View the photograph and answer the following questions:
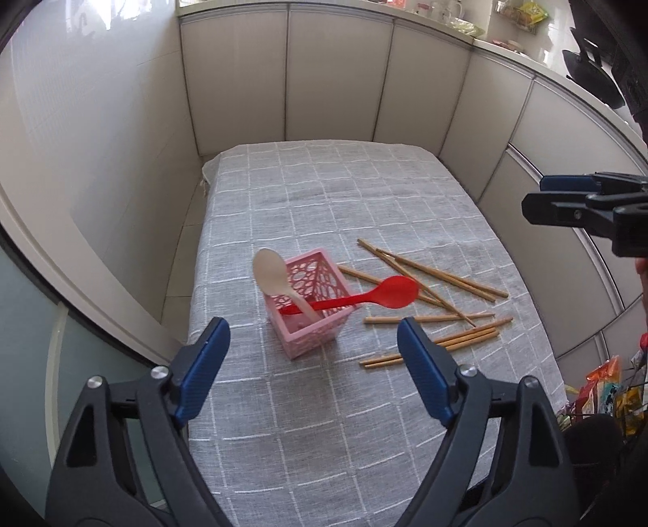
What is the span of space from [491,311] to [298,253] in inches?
13.33

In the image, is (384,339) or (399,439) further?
(384,339)

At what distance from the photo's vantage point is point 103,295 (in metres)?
0.233

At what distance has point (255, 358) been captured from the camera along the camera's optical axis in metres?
0.277

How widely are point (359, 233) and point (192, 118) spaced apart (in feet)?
2.829

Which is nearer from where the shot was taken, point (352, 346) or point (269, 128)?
point (352, 346)

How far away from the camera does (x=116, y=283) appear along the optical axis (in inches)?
10.66

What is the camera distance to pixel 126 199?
454 millimetres

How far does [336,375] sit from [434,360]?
0.231m

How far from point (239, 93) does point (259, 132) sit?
0.197m

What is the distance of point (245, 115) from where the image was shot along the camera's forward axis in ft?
2.854

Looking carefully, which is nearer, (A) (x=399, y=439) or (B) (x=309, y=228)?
(A) (x=399, y=439)

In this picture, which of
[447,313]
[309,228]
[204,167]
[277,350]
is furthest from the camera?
[204,167]

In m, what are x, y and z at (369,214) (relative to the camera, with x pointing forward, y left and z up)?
(0.453, -0.106, 0.075)

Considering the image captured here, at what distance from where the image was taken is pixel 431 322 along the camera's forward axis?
32.5cm

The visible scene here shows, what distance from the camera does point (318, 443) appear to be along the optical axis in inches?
8.71

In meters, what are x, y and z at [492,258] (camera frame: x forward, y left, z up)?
(0.408, -0.359, -0.005)

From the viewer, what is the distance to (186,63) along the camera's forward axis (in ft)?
2.098

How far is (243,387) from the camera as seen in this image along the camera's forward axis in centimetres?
25.3

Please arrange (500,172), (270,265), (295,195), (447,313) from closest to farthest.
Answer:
1. (270,265)
2. (447,313)
3. (295,195)
4. (500,172)

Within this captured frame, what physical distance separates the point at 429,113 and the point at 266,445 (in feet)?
4.125

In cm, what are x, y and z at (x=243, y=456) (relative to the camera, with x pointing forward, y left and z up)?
(20.2, 7.4, -21.7)

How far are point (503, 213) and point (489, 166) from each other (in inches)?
7.96
